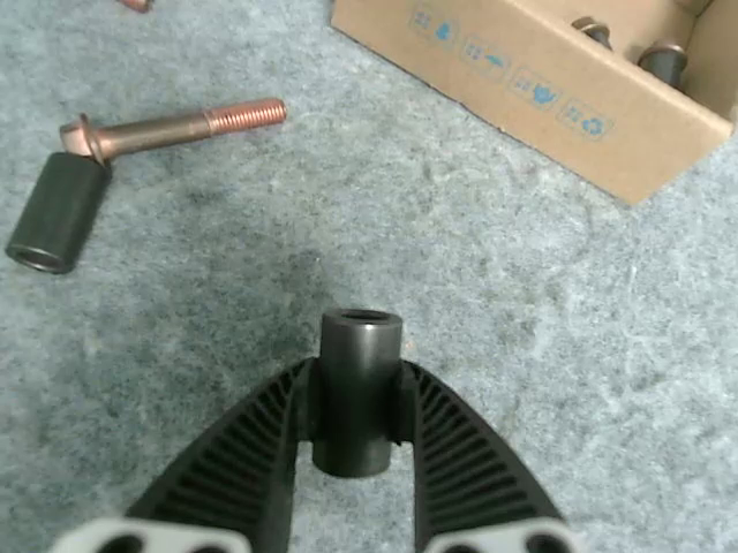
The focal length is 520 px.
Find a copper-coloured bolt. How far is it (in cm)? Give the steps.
Pixel: (108, 143)
Opposite edges: (62, 142), (276, 123)
Size in pixels = √((276 - 62)² + (142 - 123)²) = 215 px
Actual size ≈ 6.9 cm
Distance from the camera = focal length · actual size / size in pixels = 520 · 6.9 / 215 = 16.7 cm
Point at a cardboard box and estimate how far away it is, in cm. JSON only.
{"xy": [578, 100], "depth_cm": 19.0}
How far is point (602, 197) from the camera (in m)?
0.22
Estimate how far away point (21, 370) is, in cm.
14.5
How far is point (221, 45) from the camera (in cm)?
20.3
